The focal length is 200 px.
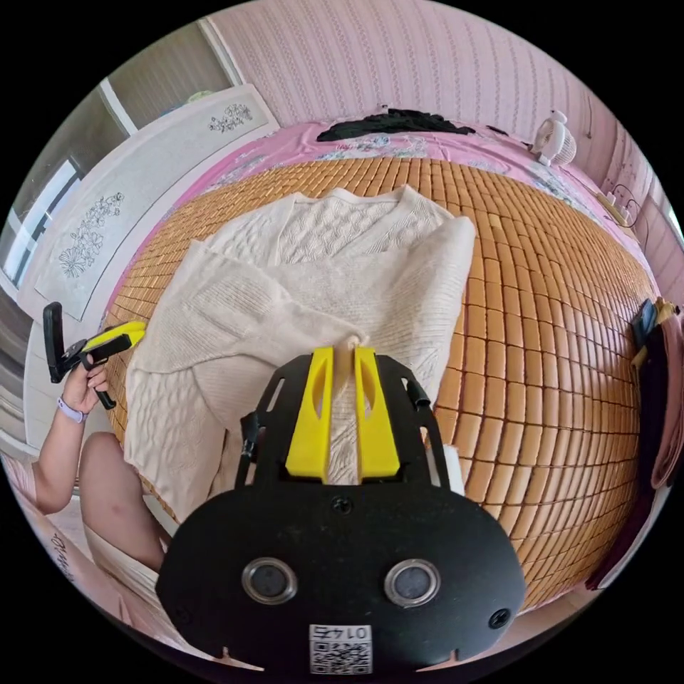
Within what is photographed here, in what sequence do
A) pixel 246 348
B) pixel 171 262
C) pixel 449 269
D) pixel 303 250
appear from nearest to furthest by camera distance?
pixel 449 269 → pixel 246 348 → pixel 303 250 → pixel 171 262

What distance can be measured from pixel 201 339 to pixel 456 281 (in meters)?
0.349

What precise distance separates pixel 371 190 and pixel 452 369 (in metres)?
0.381

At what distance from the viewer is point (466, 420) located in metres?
0.173

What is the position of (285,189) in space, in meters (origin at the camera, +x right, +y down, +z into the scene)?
(-0.150, -0.413, 0.417)

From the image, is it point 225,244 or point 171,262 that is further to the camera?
point 171,262

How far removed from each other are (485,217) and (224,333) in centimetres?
47.8

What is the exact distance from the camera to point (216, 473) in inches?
7.33

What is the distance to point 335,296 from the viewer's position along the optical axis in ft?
0.811

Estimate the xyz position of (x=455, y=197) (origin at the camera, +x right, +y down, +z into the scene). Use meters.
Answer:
(0.222, -0.293, 0.290)

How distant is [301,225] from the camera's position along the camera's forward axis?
316 millimetres

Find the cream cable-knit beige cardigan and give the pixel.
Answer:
[306, 285]

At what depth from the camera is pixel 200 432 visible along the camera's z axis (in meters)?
0.203

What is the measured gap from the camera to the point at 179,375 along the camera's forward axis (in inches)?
9.71

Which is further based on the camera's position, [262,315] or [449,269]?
[262,315]

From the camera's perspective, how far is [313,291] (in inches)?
10.12

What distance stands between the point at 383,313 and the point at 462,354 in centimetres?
10.0

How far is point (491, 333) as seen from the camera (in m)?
0.199
